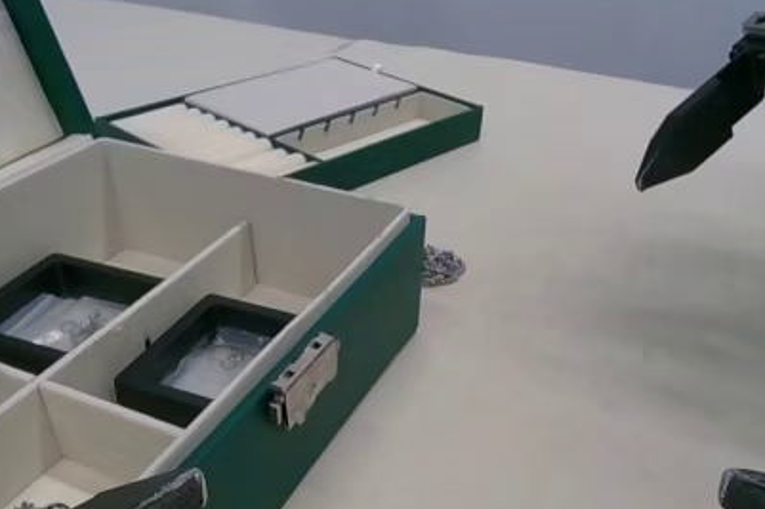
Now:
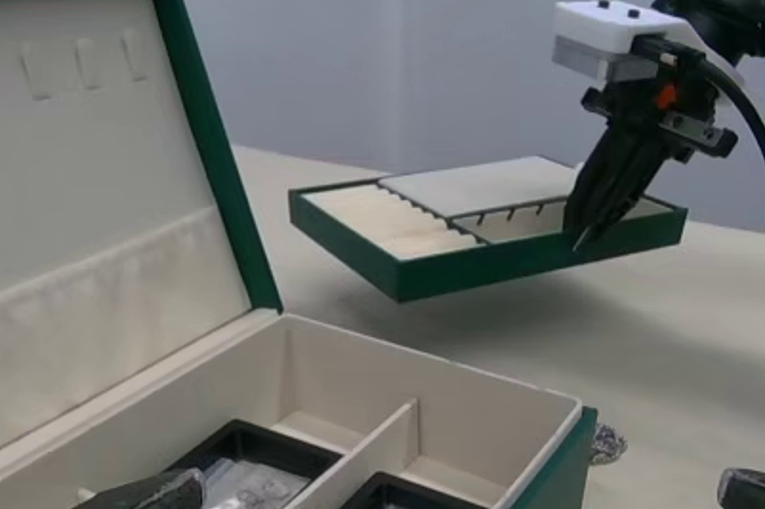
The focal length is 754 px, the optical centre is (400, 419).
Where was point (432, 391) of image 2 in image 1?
[261, 212]
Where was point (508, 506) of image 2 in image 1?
[332, 300]
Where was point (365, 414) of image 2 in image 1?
[195, 243]
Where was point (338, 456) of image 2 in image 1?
[163, 279]
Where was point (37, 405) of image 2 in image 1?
out of view
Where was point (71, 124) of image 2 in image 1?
out of view
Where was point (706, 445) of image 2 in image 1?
[543, 264]
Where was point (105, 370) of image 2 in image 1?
out of view
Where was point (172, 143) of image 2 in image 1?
out of view
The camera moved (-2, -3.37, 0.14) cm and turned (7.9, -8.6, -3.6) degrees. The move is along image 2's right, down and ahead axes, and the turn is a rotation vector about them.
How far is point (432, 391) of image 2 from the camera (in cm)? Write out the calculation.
Same point in image 1: (261, 212)
Lens distortion: small
Without the rotation = (261, 212) rotated by (-7.9, 8.6, 3.6) degrees = (387, 318)
Parallax in y = 318 - 391 = -73 px
Pixels from centre = 318 - 419 = -101 px
Depth = (focal length · move down - pixels from centre · move ahead) / parallax = (754 · (-3.37) - (-101) · 0.14) / (-73) = (-2540.98 - (-14.14)) / (-73) = -2526.84 / (-73) = 34.6 cm
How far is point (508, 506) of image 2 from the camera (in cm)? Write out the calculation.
Same point in image 1: (332, 300)
Lens distortion: small
Without the rotation = (332, 300) rotated by (-7.9, 8.6, 3.6) degrees = (450, 405)
Parallax in y = 405 - 506 = -101 px
Pixels from centre = 405 - 419 = -14 px
Depth = (focal length · move down - pixels from centre · move ahead) / parallax = (754 · (-3.37) - (-14) · 0.14) / (-101) = (-2540.98 - (-1.96)) / (-101) = -2539.02 / (-101) = 25.1 cm
